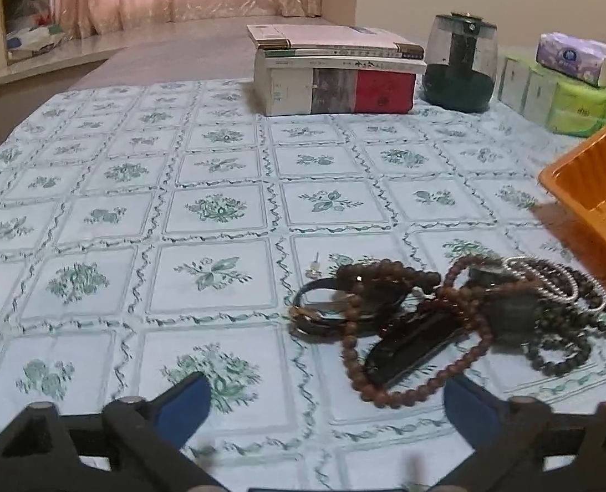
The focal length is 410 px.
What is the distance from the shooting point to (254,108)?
0.559 m

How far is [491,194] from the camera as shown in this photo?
0.374 m

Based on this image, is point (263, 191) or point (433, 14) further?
point (433, 14)

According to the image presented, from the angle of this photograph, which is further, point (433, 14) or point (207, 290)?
point (433, 14)

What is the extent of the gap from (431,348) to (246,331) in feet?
0.343

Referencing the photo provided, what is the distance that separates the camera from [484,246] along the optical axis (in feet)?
1.007

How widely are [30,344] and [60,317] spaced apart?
28 millimetres

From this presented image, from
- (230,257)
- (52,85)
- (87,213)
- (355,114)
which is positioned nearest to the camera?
(230,257)

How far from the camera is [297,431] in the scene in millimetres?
180

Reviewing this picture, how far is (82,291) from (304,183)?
8.34 inches

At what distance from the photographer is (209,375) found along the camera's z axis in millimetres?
203

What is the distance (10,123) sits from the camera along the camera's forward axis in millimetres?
1221

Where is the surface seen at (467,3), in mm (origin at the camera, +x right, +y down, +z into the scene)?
(573, -894, 1222)

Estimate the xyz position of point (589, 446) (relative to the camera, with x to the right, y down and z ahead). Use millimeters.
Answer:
(57, 39, 60)

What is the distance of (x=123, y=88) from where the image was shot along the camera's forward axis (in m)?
0.650

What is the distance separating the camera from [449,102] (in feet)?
1.941

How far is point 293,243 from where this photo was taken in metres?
0.299

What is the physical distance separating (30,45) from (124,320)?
177.0 centimetres

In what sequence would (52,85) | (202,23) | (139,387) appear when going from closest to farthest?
(139,387) → (52,85) → (202,23)

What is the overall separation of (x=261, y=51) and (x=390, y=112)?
0.667ft

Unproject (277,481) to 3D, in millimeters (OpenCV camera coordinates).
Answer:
(-12, 102, 159)

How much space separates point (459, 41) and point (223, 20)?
1488 millimetres

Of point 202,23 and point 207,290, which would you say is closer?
point 207,290
